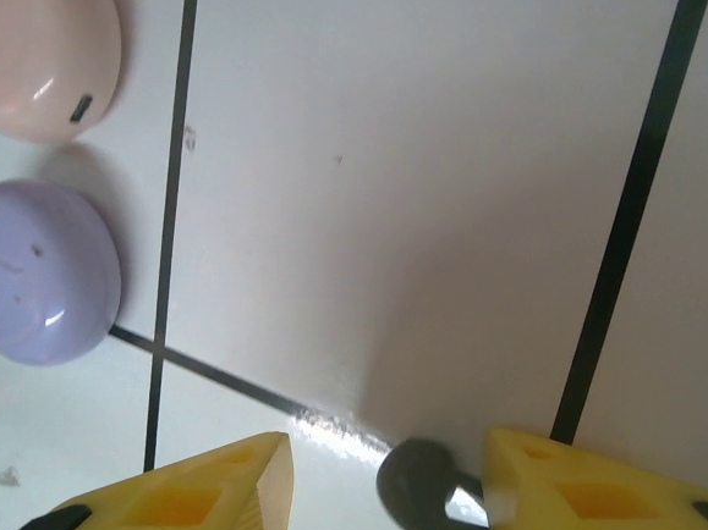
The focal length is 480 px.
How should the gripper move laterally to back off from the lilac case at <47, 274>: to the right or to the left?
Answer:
right
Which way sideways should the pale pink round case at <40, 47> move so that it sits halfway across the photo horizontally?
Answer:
right
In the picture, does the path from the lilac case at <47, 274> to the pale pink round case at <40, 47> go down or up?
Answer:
up
